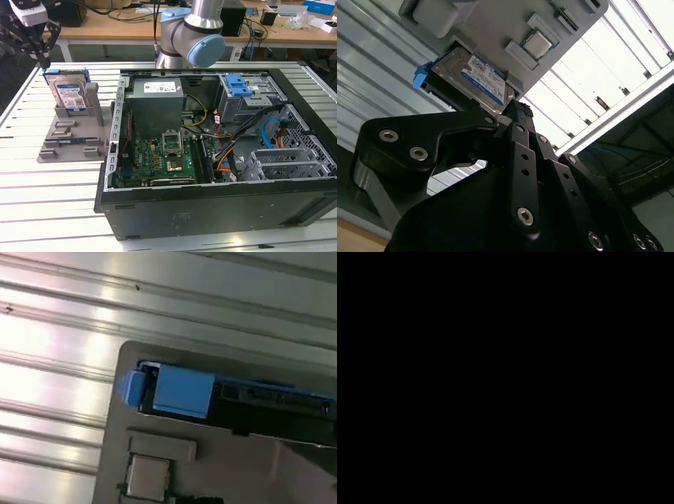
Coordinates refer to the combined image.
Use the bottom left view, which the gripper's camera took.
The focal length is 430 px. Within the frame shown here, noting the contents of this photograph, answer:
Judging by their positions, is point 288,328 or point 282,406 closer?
point 282,406

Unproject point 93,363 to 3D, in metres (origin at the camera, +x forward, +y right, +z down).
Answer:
(0.358, -0.062, -0.012)

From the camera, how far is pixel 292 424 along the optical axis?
206mm

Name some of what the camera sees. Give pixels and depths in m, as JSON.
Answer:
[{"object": "disk", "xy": [257, 405], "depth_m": 0.205}, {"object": "holder", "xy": [257, 465], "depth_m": 0.355}]

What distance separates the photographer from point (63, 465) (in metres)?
0.361

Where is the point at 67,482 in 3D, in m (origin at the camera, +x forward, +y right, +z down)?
(0.361, -0.084, 0.087)

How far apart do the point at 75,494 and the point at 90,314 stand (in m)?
0.152

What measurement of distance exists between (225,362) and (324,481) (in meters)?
0.138

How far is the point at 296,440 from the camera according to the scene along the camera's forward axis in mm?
206

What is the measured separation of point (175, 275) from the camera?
0.357 meters

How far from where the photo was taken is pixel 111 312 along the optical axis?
357 mm

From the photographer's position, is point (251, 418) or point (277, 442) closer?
point (251, 418)

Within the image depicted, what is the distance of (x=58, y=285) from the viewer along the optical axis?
355 mm

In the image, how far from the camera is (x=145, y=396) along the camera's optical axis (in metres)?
0.203

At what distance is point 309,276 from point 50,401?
9.62 inches

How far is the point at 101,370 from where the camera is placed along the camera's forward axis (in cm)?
35.8
